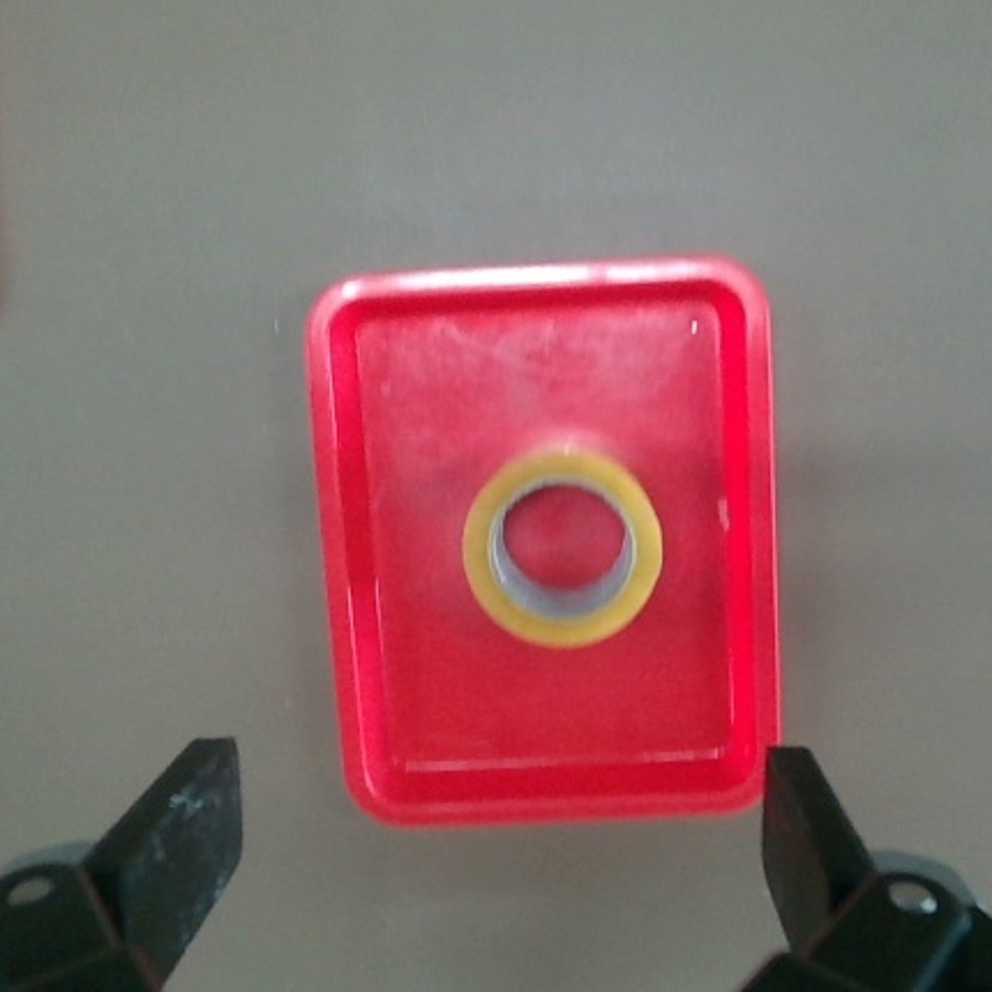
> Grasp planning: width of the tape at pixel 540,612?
0.112 m
